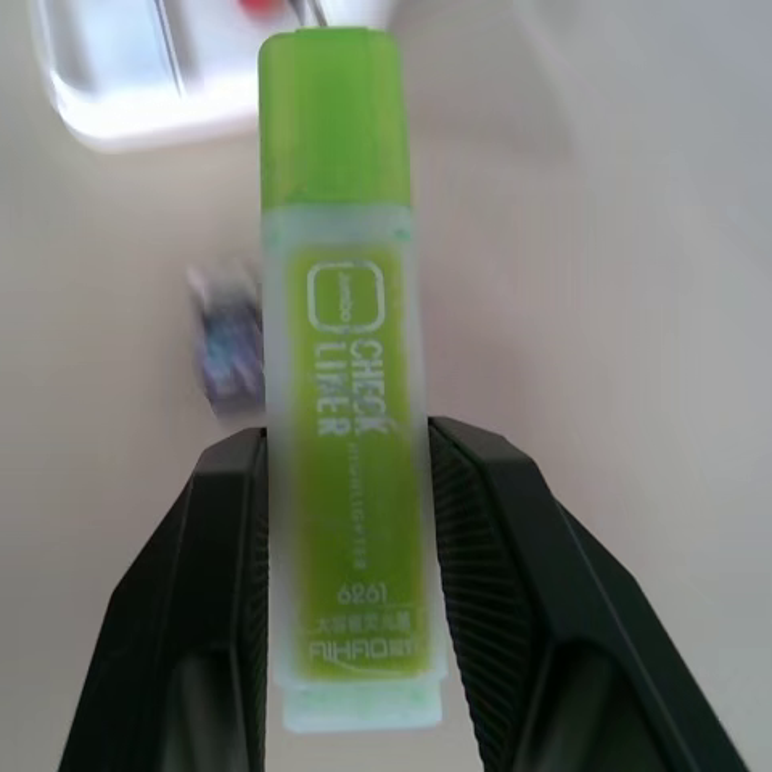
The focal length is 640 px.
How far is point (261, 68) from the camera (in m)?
0.101
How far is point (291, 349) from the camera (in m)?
0.093
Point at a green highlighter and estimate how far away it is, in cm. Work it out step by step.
Position in the image: (343, 369)
Edge pixels: (267, 383), (421, 374)
Size in the image = √((421 - 267)² + (383 - 374)²) = 154 px
True size ≈ 2.2 cm
Depth = focal length × true size / size in the image = 640 × 2.2 / 154 = 9.1 cm
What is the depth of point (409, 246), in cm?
9.6
